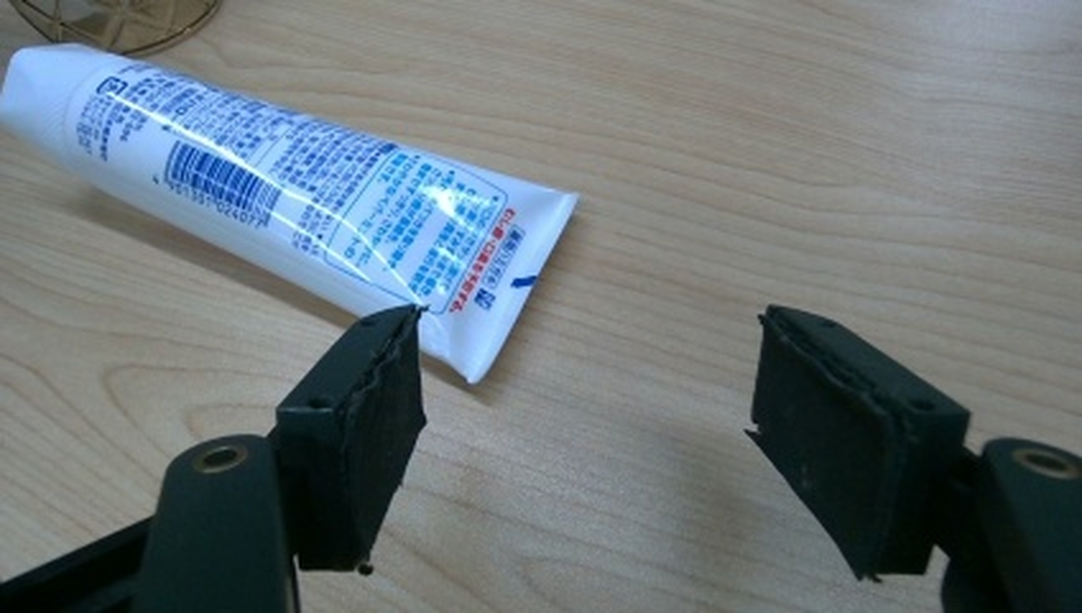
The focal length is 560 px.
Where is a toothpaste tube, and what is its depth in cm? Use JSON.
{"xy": [391, 226], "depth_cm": 13.6}
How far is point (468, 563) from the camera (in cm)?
11.5
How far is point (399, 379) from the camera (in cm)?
8.5
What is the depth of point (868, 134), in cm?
17.4
